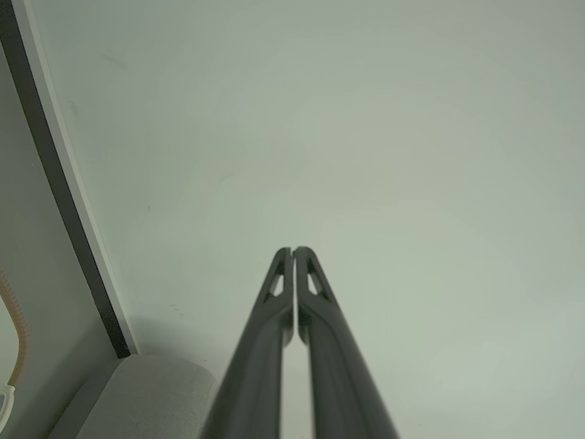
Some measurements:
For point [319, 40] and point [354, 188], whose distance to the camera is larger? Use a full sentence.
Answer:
Of point [319, 40] and point [354, 188], the camera is farther from point [354, 188].
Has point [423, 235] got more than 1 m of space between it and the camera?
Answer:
No.
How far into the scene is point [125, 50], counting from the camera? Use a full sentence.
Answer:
Point [125, 50] has a depth from the camera of 0.497 m.
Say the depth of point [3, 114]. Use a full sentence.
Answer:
The depth of point [3, 114] is 0.492 m.
